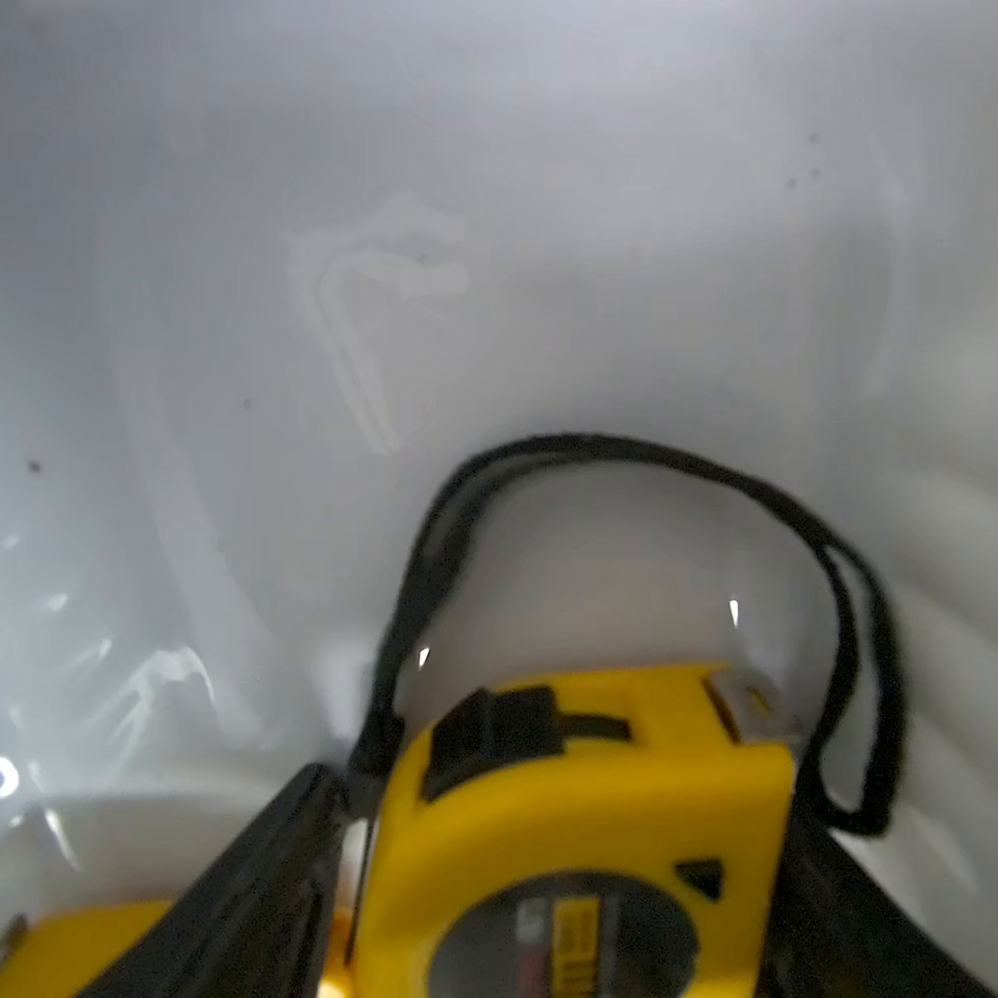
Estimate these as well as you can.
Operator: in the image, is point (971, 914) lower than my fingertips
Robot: Yes.
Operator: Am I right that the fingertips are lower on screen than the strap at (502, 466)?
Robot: Yes.
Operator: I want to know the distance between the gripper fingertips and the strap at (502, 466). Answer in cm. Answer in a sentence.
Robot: From the end effector fingertips to the strap at (502, 466) it is 5.6 centimeters.
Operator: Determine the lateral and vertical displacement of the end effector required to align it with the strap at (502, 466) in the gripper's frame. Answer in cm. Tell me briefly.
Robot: Move the gripper 0.5 centimeters left and 5.5 centimeters up.
